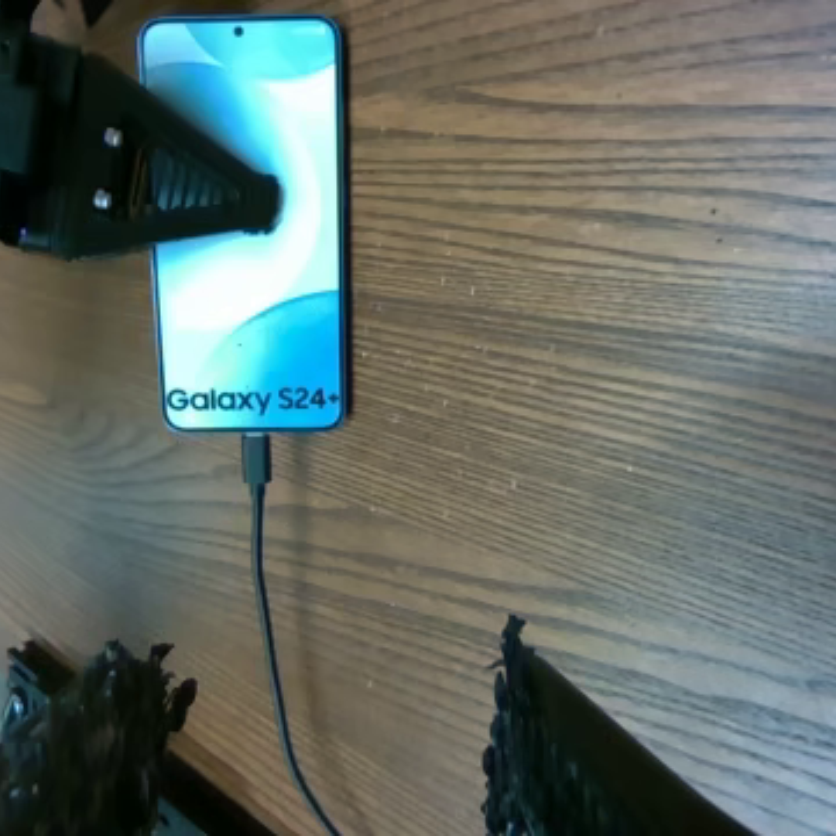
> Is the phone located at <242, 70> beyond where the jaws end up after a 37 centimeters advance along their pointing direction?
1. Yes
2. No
2
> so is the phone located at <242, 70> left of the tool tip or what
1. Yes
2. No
1
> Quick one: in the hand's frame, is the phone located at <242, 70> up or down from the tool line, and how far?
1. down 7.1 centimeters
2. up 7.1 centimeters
2
